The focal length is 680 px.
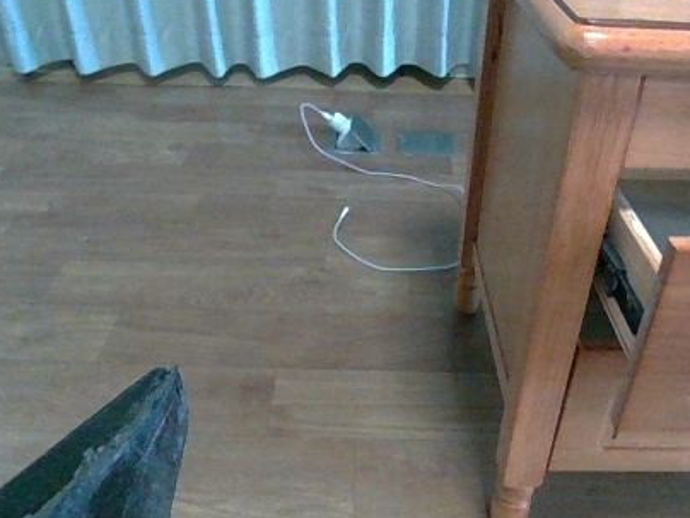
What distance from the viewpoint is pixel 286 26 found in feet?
5.511

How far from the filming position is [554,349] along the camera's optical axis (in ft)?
1.687

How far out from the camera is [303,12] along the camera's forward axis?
1.661 m

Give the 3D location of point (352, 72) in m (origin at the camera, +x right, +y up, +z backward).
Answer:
(0.022, 0.485, -1.777)

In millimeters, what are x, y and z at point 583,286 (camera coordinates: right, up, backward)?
(171, -20, -477)

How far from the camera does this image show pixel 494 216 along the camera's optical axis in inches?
29.04

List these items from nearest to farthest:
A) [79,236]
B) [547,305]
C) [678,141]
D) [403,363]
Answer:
[678,141] → [547,305] → [403,363] → [79,236]

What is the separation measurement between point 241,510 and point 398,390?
24.1cm

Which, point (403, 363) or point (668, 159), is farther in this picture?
point (403, 363)

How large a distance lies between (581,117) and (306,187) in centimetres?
91.0

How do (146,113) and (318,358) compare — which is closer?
(318,358)

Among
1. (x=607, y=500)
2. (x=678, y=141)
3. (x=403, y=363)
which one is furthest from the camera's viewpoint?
(x=403, y=363)

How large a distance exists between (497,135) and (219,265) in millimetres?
525

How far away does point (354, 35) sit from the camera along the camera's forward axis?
1685 millimetres

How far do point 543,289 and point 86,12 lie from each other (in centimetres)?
154.9

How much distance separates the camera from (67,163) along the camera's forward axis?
136.9 centimetres

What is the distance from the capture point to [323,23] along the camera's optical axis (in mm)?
1651

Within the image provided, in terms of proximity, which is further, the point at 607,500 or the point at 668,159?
the point at 607,500

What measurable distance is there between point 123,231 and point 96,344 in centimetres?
28.0

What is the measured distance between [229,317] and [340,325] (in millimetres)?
158

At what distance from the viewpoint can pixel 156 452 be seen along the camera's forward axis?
92mm

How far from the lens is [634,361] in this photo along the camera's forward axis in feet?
1.338

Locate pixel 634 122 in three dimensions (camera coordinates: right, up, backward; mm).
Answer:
(177, 84, -405)
